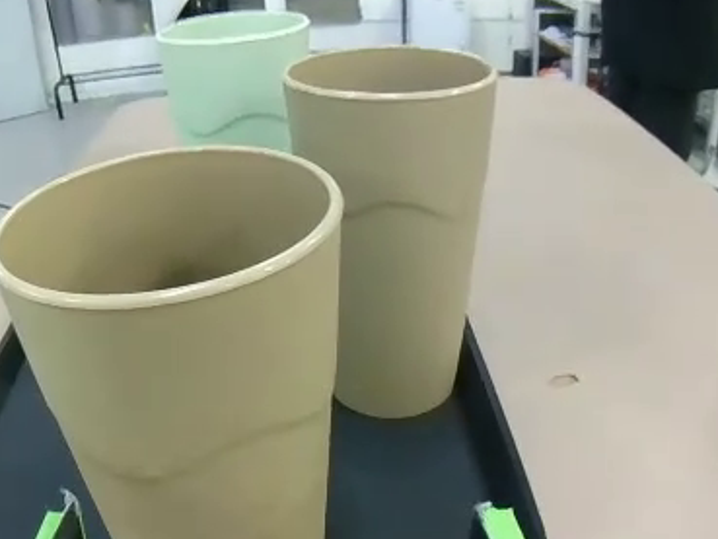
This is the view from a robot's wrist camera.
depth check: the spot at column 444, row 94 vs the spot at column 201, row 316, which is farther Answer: spot at column 444, row 94
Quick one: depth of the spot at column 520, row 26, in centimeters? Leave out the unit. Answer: 401.9
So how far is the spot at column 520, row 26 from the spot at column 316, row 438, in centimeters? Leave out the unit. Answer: 424.1
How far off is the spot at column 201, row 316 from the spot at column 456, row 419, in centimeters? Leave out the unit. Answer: 21.4
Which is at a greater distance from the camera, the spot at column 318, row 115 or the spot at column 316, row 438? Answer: spot at column 318, row 115
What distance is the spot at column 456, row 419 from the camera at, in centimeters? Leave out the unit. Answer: 32.4
